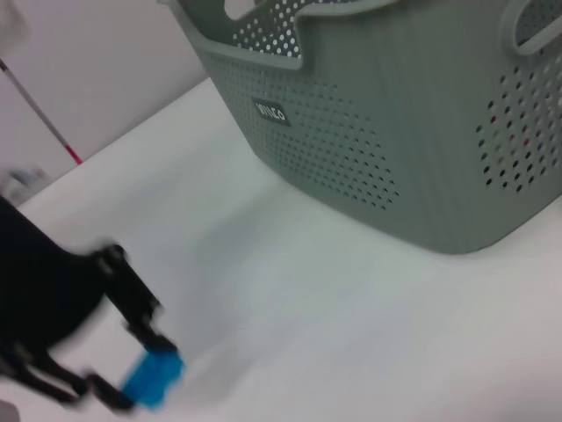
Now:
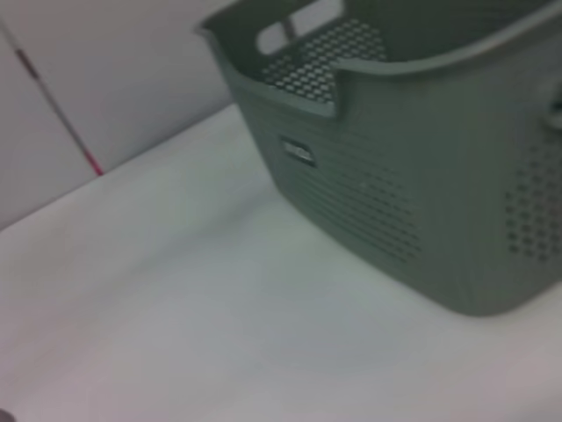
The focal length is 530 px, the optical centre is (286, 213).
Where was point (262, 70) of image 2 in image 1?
[232, 37]
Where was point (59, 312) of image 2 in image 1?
hidden
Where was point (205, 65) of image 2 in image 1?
[174, 40]
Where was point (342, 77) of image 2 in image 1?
[304, 25]
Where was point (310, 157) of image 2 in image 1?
[283, 116]
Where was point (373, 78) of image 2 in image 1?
[335, 20]
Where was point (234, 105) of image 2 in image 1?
[208, 79]
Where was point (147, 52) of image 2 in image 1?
[114, 31]
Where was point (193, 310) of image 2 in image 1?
[185, 281]
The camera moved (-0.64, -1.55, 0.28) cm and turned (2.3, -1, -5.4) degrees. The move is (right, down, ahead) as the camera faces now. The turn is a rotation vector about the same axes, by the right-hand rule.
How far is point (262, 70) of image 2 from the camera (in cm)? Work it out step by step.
Same point in image 1: (232, 37)
Lens distortion: small
With the camera's turn undone = (232, 37) rotated by (-2.3, 1, 5.4) degrees = (257, 57)
Parallax in y = 57 - 70 = -13 px
Pixels from centre = 57 - 213 = -156 px
Depth = (focal length * move down - pixels from centre * move ahead) / parallax = (530 * (-1.55) - (-156) * 0.28) / (-13) = (-821.5 - (-43.68)) / (-13) = -777.82 / (-13) = 59.8 cm
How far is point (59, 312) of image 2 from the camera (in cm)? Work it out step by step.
Same point in image 1: hidden, so can't triangulate
Estimated depth ~ 57.4 cm
